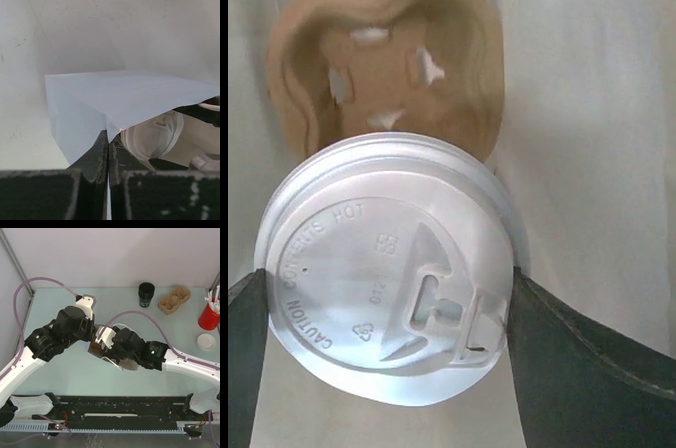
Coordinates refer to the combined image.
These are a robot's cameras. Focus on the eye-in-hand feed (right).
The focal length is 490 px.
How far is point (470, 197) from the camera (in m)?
0.134
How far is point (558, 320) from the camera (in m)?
0.105
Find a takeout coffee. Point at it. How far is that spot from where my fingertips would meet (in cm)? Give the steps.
Where the fingertips would meet: at (388, 284), depth ≈ 14.9 cm
Takeout coffee: at (385, 268), depth ≈ 14.4 cm
Ahead = object depth − fingertip depth = 14.4 − 14.9 = -0.5 cm
Right of the fingertips ≈ -0.1 cm
Down from the fingertips ≈ -0.5 cm
Distance = √(ahead² + right² + down²) = √((-0.5)² + (-0.1)² + (-0.5)²) = 0.7 cm
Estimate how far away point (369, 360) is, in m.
0.155
